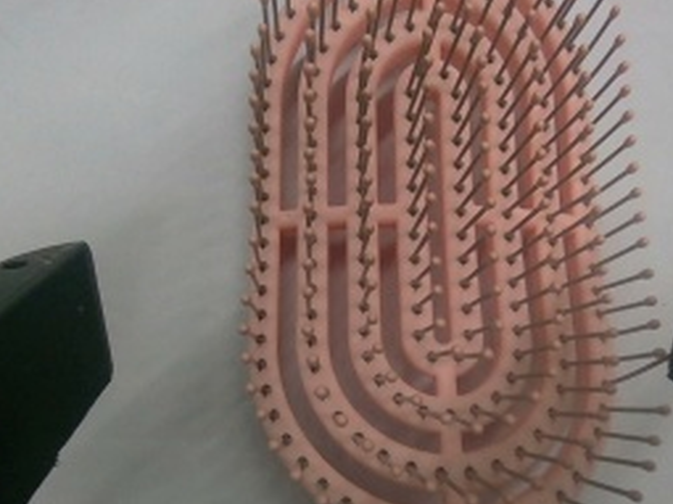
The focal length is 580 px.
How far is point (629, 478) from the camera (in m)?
0.117
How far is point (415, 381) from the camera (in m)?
0.104
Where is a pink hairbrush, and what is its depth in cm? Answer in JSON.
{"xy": [444, 199], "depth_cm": 11.2}
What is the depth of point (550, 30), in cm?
12.3
